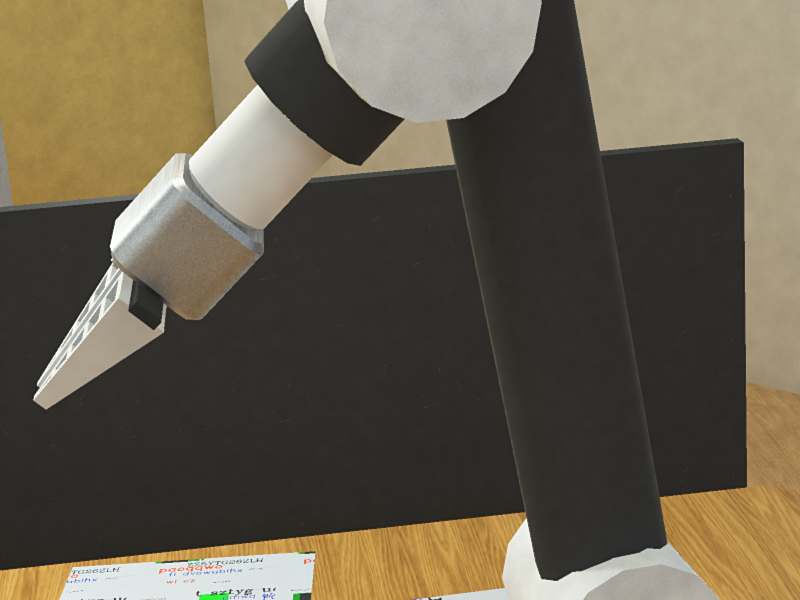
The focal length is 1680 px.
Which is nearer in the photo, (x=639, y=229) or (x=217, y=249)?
(x=217, y=249)

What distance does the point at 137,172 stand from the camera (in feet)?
17.21

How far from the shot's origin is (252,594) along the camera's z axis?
4.503ft

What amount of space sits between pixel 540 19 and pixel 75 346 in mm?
272

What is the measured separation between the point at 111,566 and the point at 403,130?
3.46 m

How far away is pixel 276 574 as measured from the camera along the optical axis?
1.40 metres

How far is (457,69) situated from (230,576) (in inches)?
30.66

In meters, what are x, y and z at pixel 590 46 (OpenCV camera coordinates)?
(0.482, -0.642, 4.246)

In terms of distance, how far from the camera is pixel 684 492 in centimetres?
166.0

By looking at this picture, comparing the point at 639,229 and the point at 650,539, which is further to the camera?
the point at 639,229

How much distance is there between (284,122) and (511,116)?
0.385 ft

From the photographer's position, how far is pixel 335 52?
708mm

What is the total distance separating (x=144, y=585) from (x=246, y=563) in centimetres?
8.8

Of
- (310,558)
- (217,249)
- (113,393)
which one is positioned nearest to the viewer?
(217,249)

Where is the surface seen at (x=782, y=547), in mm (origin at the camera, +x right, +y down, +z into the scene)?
(316, 205, 1387)

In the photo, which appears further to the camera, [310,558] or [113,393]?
[113,393]

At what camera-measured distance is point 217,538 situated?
63.76 inches

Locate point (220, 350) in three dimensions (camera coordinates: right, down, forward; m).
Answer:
(-0.168, 0.047, 1.565)

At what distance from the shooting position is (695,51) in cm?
402.1

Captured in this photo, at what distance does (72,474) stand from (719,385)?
62.7 cm

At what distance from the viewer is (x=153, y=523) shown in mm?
1608

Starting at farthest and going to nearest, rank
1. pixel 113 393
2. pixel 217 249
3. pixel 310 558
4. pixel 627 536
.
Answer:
pixel 113 393 > pixel 310 558 > pixel 627 536 > pixel 217 249

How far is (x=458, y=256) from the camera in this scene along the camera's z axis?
1564 millimetres
